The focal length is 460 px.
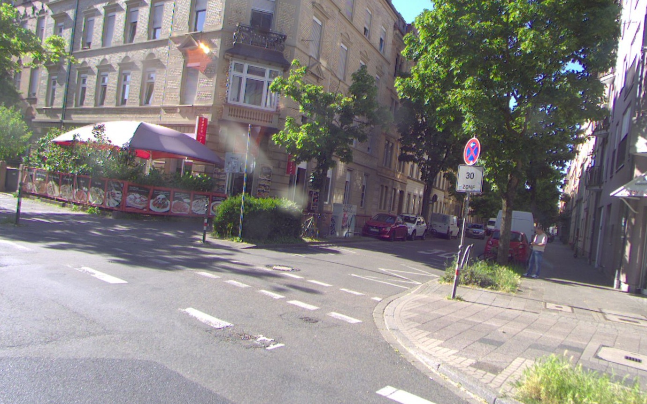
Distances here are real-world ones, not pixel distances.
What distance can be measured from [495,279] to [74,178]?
15349mm

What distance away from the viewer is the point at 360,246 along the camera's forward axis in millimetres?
19803

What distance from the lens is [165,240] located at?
42.0 ft

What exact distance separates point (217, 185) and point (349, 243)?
7.05 meters

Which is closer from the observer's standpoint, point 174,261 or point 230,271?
point 230,271

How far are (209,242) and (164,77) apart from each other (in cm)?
1508

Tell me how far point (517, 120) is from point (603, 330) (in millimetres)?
8160

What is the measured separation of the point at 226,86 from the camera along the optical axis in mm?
22586

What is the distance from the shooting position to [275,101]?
73.4 ft

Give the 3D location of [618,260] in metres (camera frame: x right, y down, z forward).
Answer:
(10.48, 2.01, 15.92)

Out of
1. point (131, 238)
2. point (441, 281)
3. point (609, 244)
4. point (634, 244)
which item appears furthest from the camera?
point (609, 244)

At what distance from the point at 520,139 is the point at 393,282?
5181 mm

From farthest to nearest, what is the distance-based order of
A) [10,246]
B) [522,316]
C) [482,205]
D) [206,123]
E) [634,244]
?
1. [482,205]
2. [206,123]
3. [634,244]
4. [10,246]
5. [522,316]

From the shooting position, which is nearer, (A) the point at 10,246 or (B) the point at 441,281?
(A) the point at 10,246

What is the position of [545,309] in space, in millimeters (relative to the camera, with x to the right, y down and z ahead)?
(4333, 2014, 8808)

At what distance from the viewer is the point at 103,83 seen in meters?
29.7

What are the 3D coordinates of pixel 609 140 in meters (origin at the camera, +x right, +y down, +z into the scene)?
(14.31, -2.96, 22.48)

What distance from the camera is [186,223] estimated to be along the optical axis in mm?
18183

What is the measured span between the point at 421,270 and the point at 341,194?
668 inches

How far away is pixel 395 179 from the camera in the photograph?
129ft

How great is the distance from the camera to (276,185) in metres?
23.3

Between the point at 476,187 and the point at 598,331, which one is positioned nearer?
the point at 598,331

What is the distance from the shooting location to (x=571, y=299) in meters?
10.5
